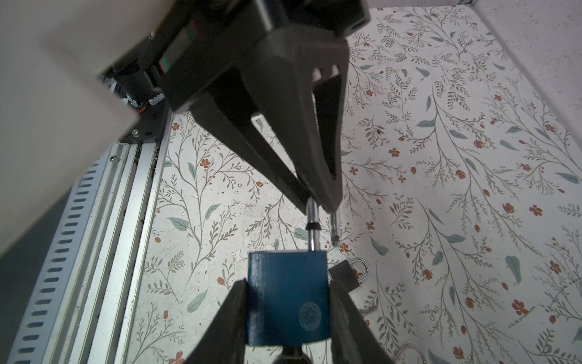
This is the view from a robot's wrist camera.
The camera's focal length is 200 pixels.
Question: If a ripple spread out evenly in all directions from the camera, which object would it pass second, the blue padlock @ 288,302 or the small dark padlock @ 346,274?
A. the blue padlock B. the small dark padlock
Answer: B

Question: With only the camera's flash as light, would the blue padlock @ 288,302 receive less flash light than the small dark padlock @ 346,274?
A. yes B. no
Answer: B

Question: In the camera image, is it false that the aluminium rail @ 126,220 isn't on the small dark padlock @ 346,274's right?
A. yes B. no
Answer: B

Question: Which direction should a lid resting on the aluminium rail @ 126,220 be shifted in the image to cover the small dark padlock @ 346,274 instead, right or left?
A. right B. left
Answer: A

